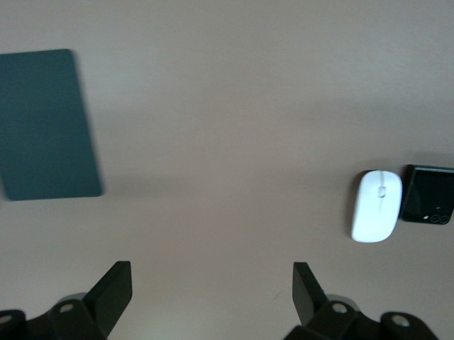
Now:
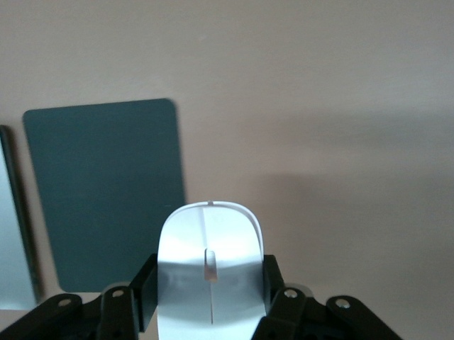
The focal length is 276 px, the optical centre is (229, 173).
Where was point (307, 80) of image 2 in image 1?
[164, 34]
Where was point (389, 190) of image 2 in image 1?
[229, 113]
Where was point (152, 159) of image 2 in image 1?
[62, 94]
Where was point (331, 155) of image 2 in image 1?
[187, 88]
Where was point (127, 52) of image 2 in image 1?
[33, 12]
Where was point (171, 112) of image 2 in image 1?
[72, 59]
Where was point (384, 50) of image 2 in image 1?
[214, 11]
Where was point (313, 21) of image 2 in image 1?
out of view
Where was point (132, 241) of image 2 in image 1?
[55, 158]
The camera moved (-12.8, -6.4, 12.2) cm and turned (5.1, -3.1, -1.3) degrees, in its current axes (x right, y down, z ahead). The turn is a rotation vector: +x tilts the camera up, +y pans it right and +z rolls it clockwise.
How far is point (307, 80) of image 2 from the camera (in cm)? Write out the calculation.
In image 1: (164, 34)
Lens distortion: small
Without the rotation = (164, 34) rotated by (-5.1, 3.1, 1.3) degrees = (185, 64)
Shift in x = 185 - 307 = -122 px
Pixels from centre = 185 - 229 = -44 px
Depth = (focal length · move right - pixels from centre · move ahead) / shift = (276 · (-12.8) - (-44) · 12.2) / (-122) = (-3532.8 - (-536.8)) / (-122) = -2996 / (-122) = 24.6 cm
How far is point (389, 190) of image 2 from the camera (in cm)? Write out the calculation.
In image 1: (229, 113)
Lens distortion: small
Without the rotation = (229, 113) rotated by (-5.1, 3.1, 1.3) degrees = (245, 138)
Shift in x = 245 - 389 = -144 px
Pixels from centre = 245 - 229 = 16 px
Depth = (focal length · move right - pixels from centre · move ahead) / shift = (276 · (-12.8) - 16 · 12.2) / (-144) = (-3532.8 - 195.2) / (-144) = -3728 / (-144) = 25.9 cm
